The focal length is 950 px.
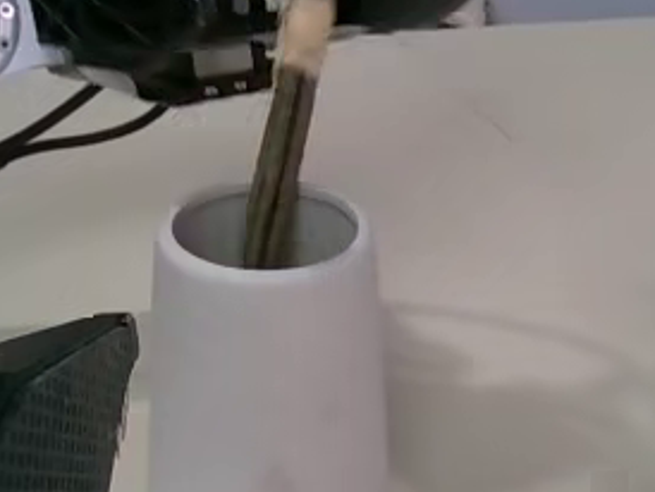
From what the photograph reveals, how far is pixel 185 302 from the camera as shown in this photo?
0.23 m

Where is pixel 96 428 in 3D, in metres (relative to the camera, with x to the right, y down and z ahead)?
(-0.022, 0.017, 0.090)

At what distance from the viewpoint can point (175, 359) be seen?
24.0 centimetres

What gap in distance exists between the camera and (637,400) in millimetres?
403

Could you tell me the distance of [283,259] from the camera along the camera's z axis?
255 mm

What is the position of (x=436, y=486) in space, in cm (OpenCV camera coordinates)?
(4.1, 9.1, 35.4)

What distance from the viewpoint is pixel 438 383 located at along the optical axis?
0.41 m

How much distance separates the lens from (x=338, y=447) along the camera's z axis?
0.24 m

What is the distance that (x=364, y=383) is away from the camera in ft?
0.81

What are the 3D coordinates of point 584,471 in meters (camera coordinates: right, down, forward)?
(0.101, 0.089, 0.364)

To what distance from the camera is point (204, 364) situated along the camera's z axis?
23.5 centimetres

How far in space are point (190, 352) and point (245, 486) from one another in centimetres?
3.9

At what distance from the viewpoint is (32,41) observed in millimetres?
325

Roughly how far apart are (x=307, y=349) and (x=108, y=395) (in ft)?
0.45

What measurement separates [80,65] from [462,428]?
0.677ft
